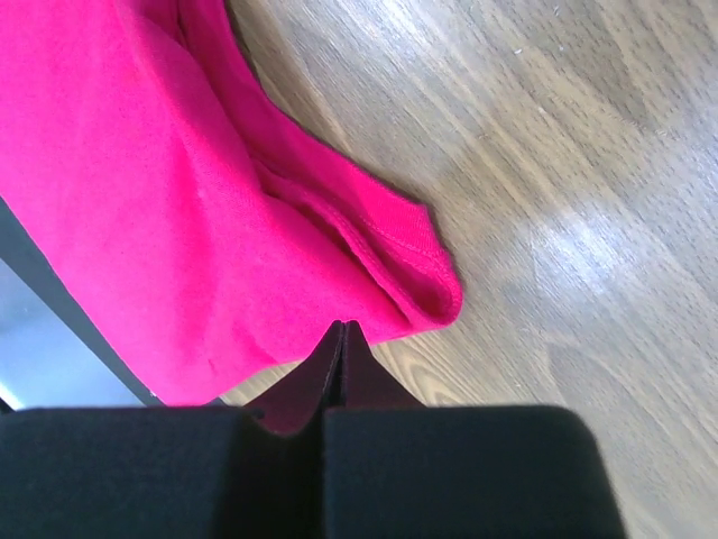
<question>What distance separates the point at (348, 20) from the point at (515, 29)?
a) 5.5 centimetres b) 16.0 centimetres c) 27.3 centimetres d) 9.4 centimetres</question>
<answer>a)</answer>
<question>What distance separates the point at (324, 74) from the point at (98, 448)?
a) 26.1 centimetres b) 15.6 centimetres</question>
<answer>b)</answer>
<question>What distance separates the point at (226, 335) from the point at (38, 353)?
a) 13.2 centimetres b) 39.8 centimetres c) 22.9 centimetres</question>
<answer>b)</answer>
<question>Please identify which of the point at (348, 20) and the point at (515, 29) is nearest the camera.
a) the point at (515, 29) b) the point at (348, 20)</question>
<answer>a)</answer>
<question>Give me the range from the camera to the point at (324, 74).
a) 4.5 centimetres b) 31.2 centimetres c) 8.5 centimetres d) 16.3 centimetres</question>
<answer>d)</answer>
